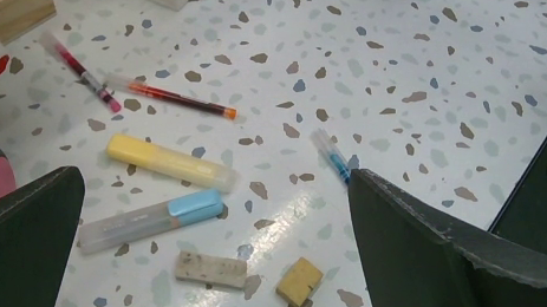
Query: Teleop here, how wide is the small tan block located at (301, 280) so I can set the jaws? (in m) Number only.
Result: 0.02
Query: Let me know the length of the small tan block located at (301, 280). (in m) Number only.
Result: 0.03
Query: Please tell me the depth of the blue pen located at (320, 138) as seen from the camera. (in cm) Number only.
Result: 44
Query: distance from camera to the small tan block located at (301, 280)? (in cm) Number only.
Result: 35
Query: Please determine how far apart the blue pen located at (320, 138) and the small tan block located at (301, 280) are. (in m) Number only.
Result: 0.14
